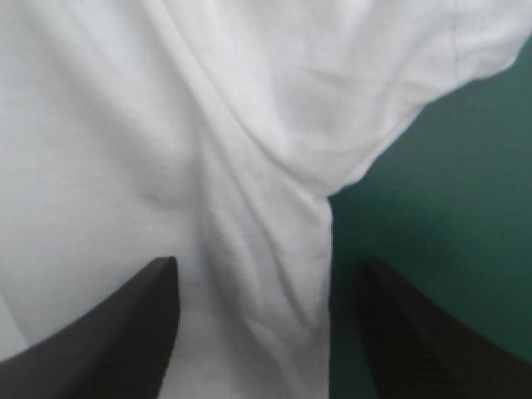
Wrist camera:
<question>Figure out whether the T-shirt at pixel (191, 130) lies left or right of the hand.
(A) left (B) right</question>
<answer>(A)</answer>
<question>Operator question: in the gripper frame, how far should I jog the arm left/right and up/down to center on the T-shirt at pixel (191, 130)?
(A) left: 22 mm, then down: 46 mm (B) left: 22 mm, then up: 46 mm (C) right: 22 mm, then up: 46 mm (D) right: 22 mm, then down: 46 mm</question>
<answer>(B)</answer>
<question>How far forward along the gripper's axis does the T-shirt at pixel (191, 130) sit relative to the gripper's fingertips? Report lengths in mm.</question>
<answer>9 mm</answer>
